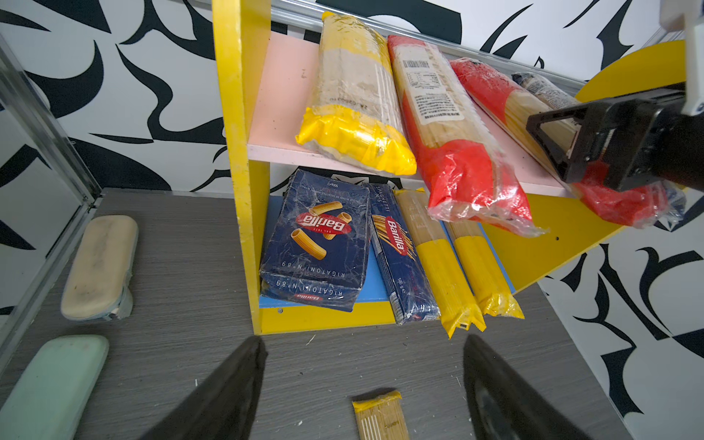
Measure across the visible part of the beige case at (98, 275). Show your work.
True size ≈ 17.4 cm
Edges: (95, 318), (103, 216)
Size in pixels = √((103 − 95)² + (318 − 216)²) = 102 px
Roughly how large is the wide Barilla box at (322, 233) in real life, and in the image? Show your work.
True size ≈ 20.8 cm
Edges: (304, 303), (336, 180)
Size in pixels = √((336 − 304)² + (303 − 180)²) = 127 px
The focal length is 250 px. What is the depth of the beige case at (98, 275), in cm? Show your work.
Depth = focal length × true size ÷ size in pixels = 250 × 17.4 ÷ 102 = 42.6 cm
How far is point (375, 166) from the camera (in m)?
0.17
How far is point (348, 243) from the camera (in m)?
0.38
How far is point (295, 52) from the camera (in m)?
0.27
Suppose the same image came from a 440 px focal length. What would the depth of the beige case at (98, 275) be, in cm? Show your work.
Depth = focal length × true size ÷ size in pixels = 440 × 17.4 ÷ 102 = 75.1 cm
